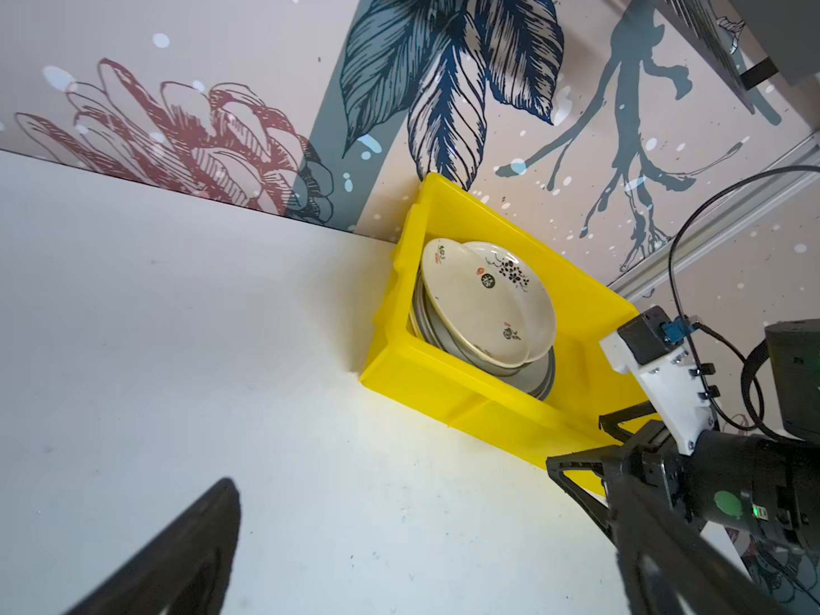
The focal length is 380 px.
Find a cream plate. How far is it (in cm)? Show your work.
Location: (517, 276)
Opposite edges: (492, 243), (548, 350)
Apparent size = sqrt((548 - 492)**2 + (350 - 243)**2) = 121 px
Actual size ~ 14.1 cm
Distance from the camera = focal length * actual size / apparent size = 380 * 14.1 / 121 = 44.3 cm
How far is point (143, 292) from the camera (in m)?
0.300
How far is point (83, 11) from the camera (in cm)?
27.0
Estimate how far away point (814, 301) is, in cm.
53.6
